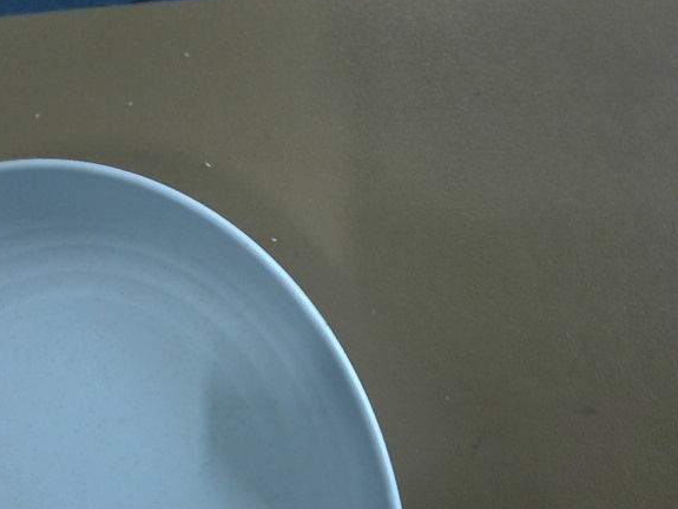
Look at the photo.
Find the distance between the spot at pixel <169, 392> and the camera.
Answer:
16.7 centimetres.
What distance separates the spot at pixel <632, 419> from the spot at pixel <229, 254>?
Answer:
12.2 centimetres.
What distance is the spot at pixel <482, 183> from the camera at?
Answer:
16.3 centimetres.
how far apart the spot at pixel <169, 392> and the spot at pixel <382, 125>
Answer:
10.6 centimetres.
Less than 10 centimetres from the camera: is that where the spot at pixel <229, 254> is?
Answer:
Nope.
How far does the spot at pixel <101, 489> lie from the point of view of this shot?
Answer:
16.7 centimetres.
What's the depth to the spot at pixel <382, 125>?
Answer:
17.0 centimetres.
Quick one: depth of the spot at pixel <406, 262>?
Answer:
16.4 centimetres.
